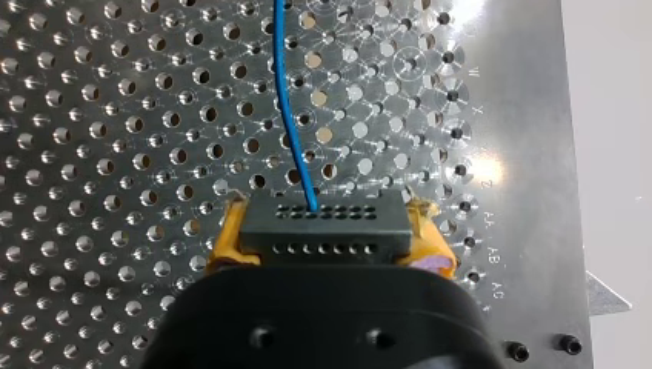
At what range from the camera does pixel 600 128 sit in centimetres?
26.8

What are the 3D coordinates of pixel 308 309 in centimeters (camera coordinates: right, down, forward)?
(-0.3, 1.9, 7.8)

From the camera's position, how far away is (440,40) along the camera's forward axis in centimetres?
25.3

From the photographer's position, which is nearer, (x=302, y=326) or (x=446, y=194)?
(x=302, y=326)

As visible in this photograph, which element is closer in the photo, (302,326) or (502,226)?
(302,326)

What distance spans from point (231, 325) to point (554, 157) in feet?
0.786

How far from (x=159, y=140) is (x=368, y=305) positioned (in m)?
0.213

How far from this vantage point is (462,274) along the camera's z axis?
26.9cm

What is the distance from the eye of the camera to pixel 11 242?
26.2cm

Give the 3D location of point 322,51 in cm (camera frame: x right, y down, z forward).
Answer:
(-0.3, -7.9, 25.2)

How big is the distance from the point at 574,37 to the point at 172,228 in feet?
0.830

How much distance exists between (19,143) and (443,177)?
0.237 metres

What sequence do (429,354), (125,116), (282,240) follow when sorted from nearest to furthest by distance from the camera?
(429,354), (282,240), (125,116)

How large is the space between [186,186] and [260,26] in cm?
9.9

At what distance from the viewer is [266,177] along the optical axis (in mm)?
264

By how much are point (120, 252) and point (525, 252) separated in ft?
0.768

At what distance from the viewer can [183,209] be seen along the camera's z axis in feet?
0.874

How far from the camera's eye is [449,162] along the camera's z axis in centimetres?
26.2

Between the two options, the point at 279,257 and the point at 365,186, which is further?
the point at 365,186

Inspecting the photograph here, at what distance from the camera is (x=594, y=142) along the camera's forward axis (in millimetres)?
269

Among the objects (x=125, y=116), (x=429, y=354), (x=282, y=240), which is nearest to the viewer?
(x=429, y=354)

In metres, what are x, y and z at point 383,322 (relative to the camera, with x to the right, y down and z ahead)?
(0.009, 0.020, 0.076)

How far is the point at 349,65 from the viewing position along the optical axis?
9.98 inches
